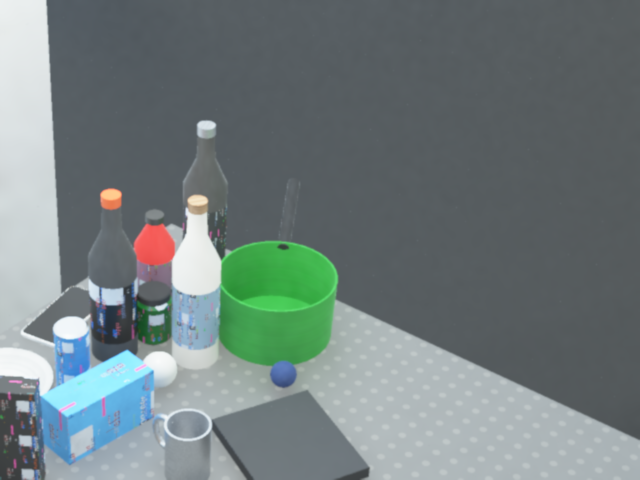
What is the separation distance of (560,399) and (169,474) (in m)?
1.67

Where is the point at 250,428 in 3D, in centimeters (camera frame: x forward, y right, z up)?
(206.6, -10.6, -28.7)

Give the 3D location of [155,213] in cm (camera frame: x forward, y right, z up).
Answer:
(223.2, -27.1, 4.4)

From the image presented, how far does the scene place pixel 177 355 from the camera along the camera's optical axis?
86.83 inches

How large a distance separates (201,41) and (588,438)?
3174 millimetres

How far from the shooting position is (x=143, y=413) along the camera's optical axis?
6.823ft

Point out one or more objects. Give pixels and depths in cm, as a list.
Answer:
- bottle [113,285]: 211.8 cm

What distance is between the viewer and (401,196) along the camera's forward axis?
418.7 cm

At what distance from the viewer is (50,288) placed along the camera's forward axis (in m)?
2.85

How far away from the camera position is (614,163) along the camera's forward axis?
14.576 feet

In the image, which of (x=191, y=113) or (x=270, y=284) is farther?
(x=191, y=113)

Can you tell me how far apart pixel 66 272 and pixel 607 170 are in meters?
1.79

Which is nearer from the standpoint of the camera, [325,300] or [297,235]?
[325,300]

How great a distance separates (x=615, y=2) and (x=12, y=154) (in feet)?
11.66

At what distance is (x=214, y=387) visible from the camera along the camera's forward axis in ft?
7.13

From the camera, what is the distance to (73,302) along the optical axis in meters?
2.32

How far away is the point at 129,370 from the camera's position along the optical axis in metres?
2.05

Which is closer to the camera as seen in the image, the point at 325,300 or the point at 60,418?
the point at 60,418
